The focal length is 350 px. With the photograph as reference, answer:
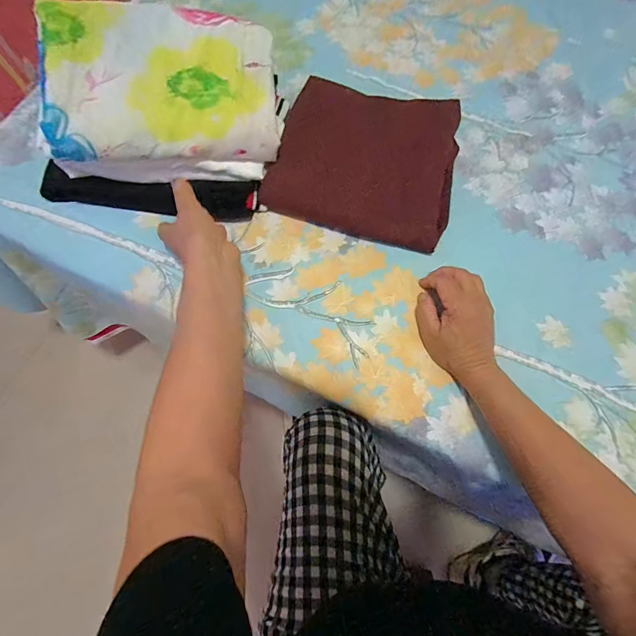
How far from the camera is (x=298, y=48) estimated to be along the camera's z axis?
56.3 cm

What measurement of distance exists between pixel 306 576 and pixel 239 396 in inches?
8.61

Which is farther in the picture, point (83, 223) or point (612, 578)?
point (83, 223)

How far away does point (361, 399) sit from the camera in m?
0.404

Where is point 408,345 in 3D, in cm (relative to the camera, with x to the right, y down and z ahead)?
(10.8, 3.2, 42.1)

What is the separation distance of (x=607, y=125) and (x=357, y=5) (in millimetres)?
465

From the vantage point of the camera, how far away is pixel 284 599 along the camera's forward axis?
391 millimetres

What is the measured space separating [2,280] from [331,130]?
0.617 meters

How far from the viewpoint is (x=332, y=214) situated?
46.0 centimetres

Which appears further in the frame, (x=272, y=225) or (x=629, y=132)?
(x=629, y=132)

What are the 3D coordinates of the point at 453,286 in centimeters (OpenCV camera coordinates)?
(15.5, -3.6, 40.6)

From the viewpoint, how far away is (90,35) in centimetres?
36.2

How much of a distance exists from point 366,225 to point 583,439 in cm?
34.9

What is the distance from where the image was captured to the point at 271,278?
43.3 cm

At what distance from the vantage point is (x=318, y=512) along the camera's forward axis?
1.277 feet

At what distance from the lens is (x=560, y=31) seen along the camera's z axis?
635mm

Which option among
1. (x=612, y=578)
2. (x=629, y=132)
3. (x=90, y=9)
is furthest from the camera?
(x=629, y=132)

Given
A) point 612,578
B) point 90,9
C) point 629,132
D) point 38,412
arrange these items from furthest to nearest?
point 38,412 → point 629,132 → point 90,9 → point 612,578

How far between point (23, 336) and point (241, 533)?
1291 mm

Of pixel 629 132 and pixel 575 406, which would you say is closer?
pixel 575 406

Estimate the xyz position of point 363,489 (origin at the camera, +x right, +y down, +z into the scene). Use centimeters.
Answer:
(5.2, 19.7, 40.8)

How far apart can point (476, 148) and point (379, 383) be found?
0.395m

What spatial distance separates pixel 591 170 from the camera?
20.51 inches
